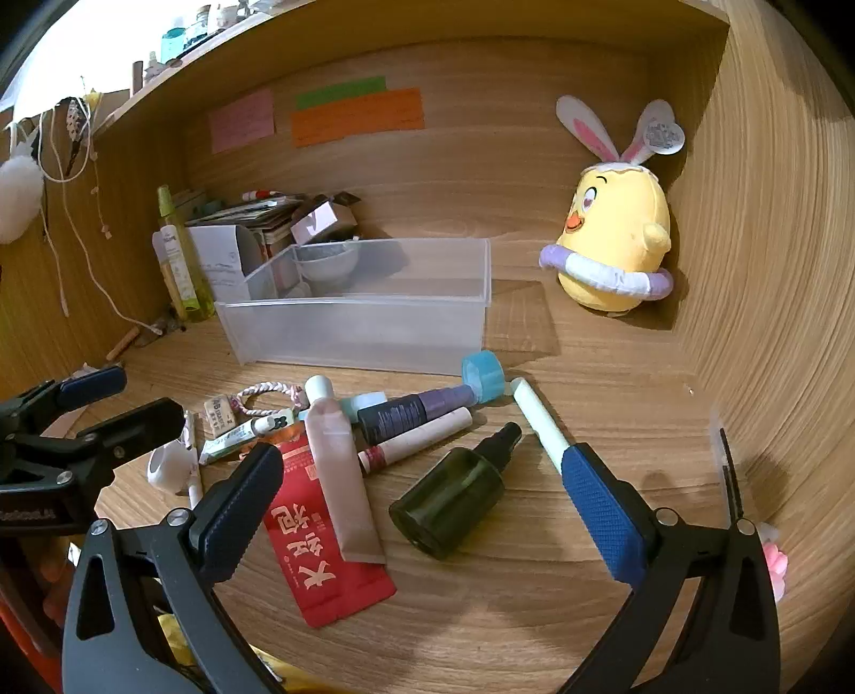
To wedge a folded napkin into the gap between the blue tape roll near (484,377) and the red packet near (316,539), which side of the red packet near (316,539) should it go against, from the camera's view: left or right?
Right
If the red packet near (316,539) tows the dark green spray bottle near (455,497) behind it, which way is the pair heading in the image, left or right?
Left
For a time-of-flight sensor at the lens, would the yellow plush chick near (615,246) or the pink tube near (342,475) return its echo later? Answer the pink tube near (342,475) or the yellow plush chick near (615,246).
The yellow plush chick
If objects were handed over in order from the top of the image to the bottom, which of the red packet near (316,539) or the blue tape roll near (484,377) would be handed over last?
The red packet
If the pink tube near (342,475) is going to bump into the blue tape roll near (484,377) by moving sideways, it has to move which way in the picture, right or left?
Right
With the gripper at the image centre, which of its sides is less likely to bump the yellow plush chick near (615,246), right or left?
Left
